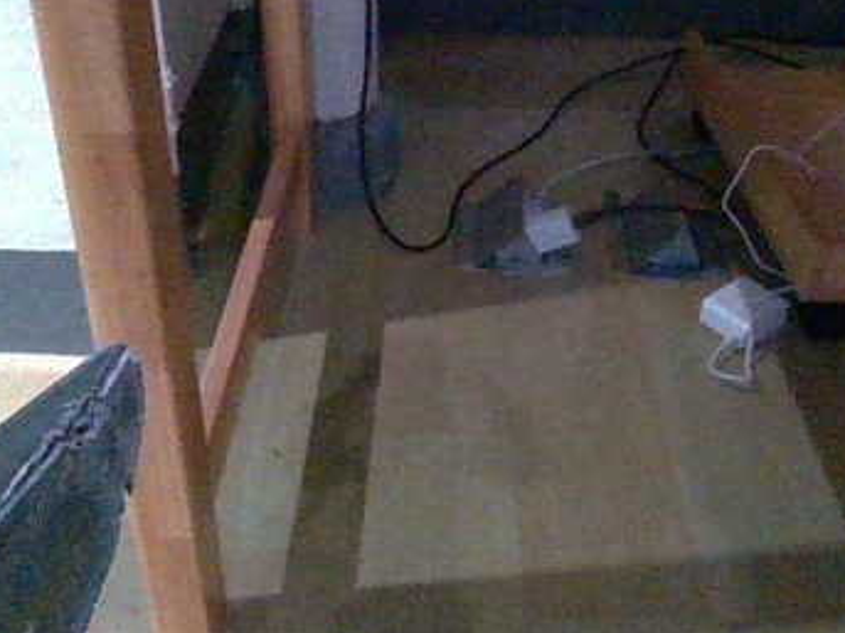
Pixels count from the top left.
the desk leg @ (99,70) lateral position vs fingertips = left: 5.9 inches
the desk leg @ (99,70) depth along approach from the fingertips = 11.7 inches
